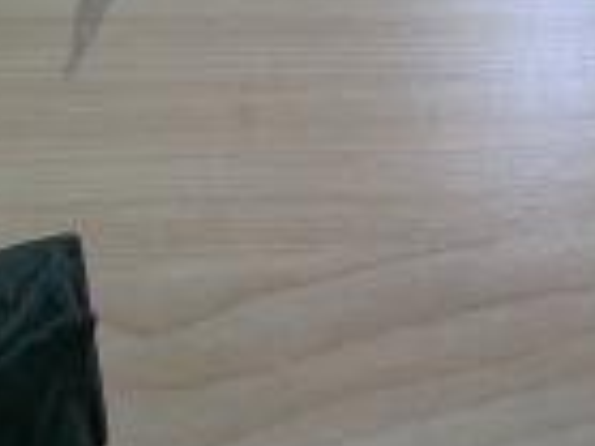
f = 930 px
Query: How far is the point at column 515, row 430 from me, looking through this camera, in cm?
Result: 13.2 centimeters
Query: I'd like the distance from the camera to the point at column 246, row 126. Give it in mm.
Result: 183 millimeters
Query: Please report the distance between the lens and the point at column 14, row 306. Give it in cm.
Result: 7.9 centimeters
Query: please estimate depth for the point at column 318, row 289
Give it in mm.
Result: 154 millimeters
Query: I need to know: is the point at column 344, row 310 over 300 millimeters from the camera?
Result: No
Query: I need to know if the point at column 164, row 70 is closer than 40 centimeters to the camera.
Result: Yes
